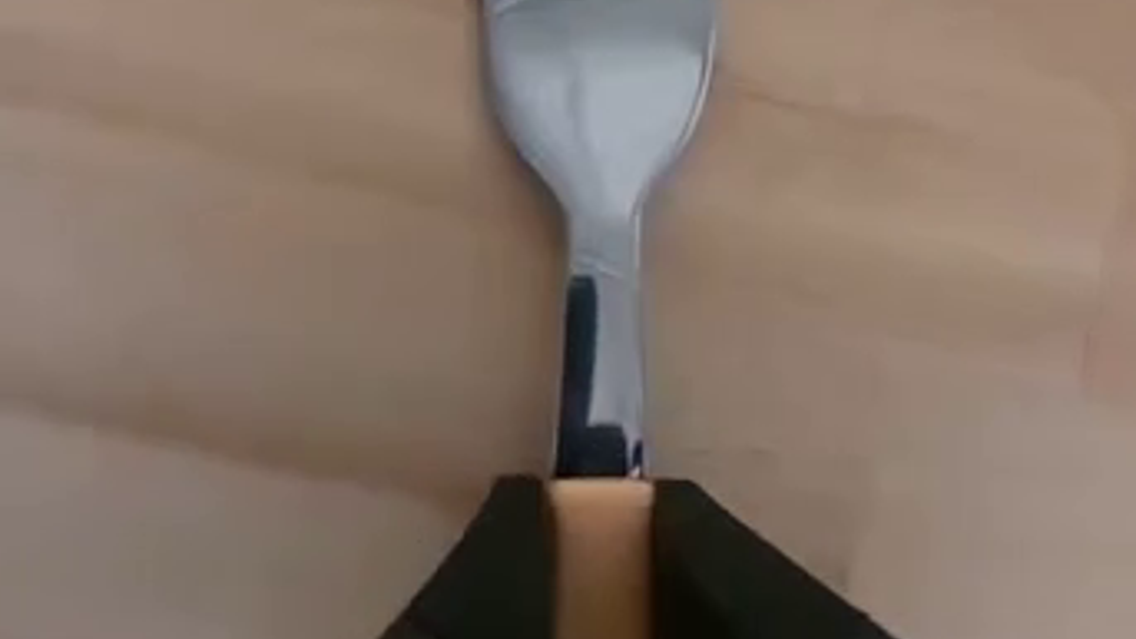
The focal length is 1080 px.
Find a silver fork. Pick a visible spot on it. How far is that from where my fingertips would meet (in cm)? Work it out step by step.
Where the fingertips would meet: pixel (611, 522), depth ≈ 10.9 cm
Silver fork: pixel (601, 31), depth ≈ 10.3 cm
Forward = object depth - fingertip depth = 10.3 - 10.9 = -0.6 cm
Right of the fingertips ≈ -0.1 cm
Down from the fingertips ≈ -4.8 cm
Straight-line distance = √(forward² + right² + down²) = √((-0.6)² + (-0.1)² + (-4.8)²) = 4.8 cm
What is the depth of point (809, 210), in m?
0.111
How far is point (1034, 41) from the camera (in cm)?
11.3
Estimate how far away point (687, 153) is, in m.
0.109
